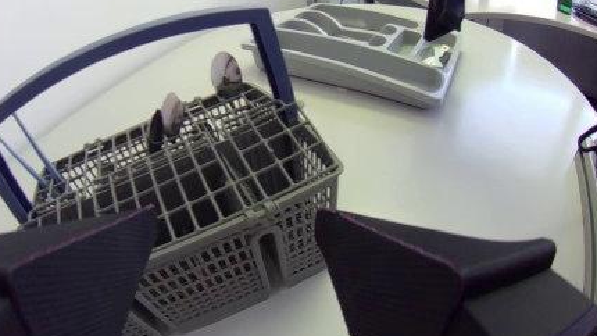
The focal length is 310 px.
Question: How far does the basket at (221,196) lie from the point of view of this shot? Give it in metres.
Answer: The depth is 0.188 metres.

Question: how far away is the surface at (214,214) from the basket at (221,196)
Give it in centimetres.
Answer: My estimate is 1.2 centimetres.

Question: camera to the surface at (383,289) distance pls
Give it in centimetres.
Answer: Looks like 6.9 centimetres.

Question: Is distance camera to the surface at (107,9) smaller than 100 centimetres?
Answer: Yes.

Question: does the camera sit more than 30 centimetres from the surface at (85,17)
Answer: Yes.

